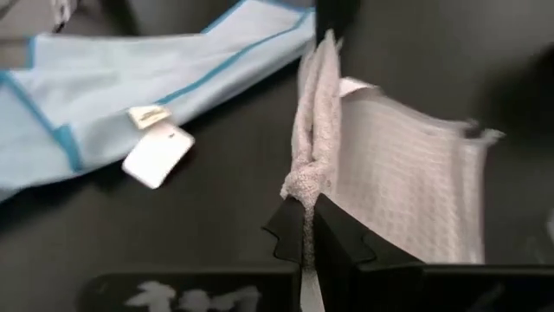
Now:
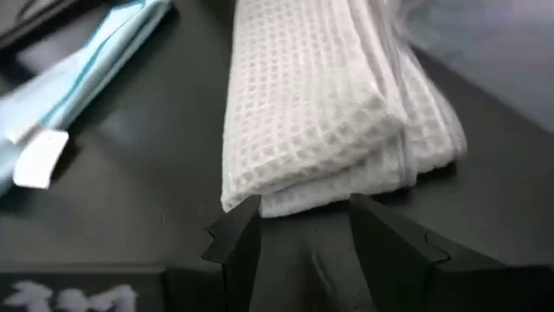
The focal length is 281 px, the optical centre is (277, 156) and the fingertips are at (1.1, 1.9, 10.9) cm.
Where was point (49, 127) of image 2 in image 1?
[175, 123]
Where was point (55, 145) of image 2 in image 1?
[178, 146]
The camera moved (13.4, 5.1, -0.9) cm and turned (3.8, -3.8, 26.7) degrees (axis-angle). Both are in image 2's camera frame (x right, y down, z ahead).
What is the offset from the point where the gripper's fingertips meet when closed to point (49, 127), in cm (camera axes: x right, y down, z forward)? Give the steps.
Same point in image 1: (175, 123)
Lens distortion: small
Without the rotation = (175, 123) rotated by (-3.8, 3.8, -26.7) degrees = (195, 186)
Shift in x = 195 − 49 = 146 px
Pixels from centre = 195 − 277 = -82 px
Depth = (focal length × move right − pixels from centre × move ahead) / shift = (281 × 13.4 − (-82) × (-0.9)) / 146 = (3765.4 − 73.8) / 146 = 3691.6 / 146 = 25.3 cm
Right of the camera ≈ -20.8 cm
Down from the camera ≈ -2.6 cm
Offset = (right, down, depth) − fingertips = (-20.8, -2.6, 25.3) − (1.1, 1.9, 10.9) = (-21.9, -4.5, 14.4) cm
Would closing now pinch that exact spot? no
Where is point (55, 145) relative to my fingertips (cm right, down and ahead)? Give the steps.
Same point in image 1: (178, 146)
Lens distortion: small
Without the rotation = (178, 146) rotated by (-3.8, 3.8, -26.7) degrees = (208, 205)
Shift in x = 208 − 55 = 153 px
Pixels from centre = 208 − 277 = -69 px
Depth = (focal length × move right − pixels from centre × move ahead) / shift = (281 × 13.4 − (-69) × (-0.9)) / 153 = (3765.4 − 62.1) / 153 = 3703.3 / 153 = 24.2 cm
Right of the camera ≈ -19.4 cm
Down from the camera ≈ -1.0 cm
Offset = (right, down, depth) − fingertips = (-19.4, -1.0, 24.2) − (1.1, 1.9, 10.9) = (-20.5, -2.9, 13.3) cm
Would closing now pinch that exact spot? no
